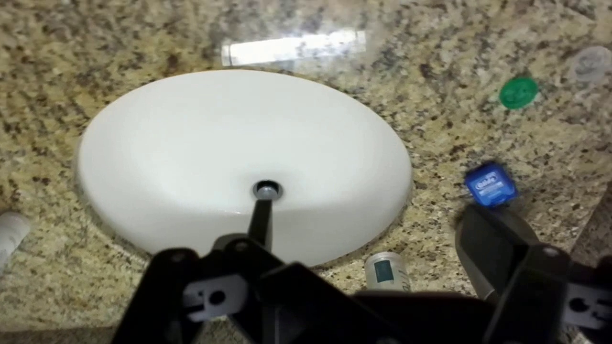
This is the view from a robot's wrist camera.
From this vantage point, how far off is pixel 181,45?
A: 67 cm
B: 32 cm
B
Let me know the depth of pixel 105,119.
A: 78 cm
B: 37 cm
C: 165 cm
B
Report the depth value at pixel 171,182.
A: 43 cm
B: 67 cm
A
